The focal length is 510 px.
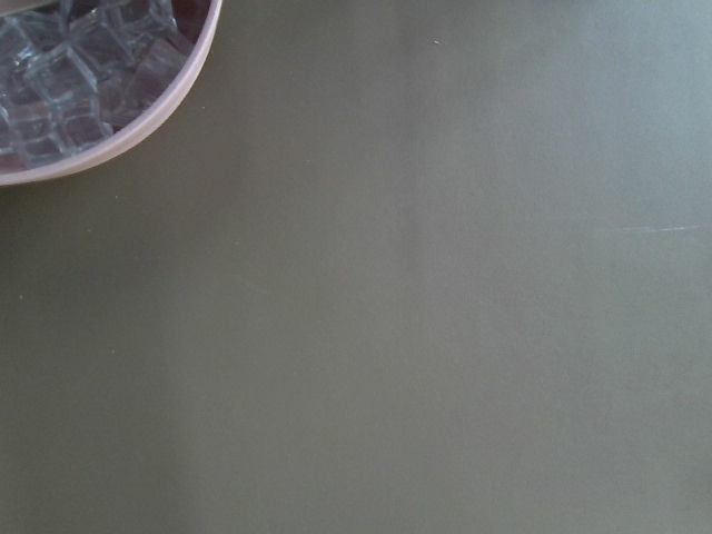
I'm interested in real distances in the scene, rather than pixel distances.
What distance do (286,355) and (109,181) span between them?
0.464 feet

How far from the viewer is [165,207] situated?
0.295m

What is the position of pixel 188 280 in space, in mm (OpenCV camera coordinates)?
(-98, 9, 298)

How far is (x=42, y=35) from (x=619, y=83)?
0.332 metres

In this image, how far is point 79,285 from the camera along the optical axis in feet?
0.948

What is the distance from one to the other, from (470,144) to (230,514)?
267 mm

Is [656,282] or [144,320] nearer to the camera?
[144,320]

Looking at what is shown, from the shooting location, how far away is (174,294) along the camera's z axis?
0.296m

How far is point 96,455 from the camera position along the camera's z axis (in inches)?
11.44

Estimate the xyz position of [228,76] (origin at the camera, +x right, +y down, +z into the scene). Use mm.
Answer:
(-75, -110, 300)

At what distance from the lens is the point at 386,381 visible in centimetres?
31.6

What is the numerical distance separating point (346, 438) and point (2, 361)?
199 millimetres

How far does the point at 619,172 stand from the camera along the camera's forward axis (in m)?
0.339

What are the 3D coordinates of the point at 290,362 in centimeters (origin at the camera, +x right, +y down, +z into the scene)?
(-4.0, 5.8, 30.7)

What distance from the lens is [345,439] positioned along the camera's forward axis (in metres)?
0.312

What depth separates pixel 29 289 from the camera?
285mm

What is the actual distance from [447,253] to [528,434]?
12.9cm

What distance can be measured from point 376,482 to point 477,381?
0.290ft

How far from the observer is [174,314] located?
0.297 metres

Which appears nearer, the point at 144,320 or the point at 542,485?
the point at 144,320
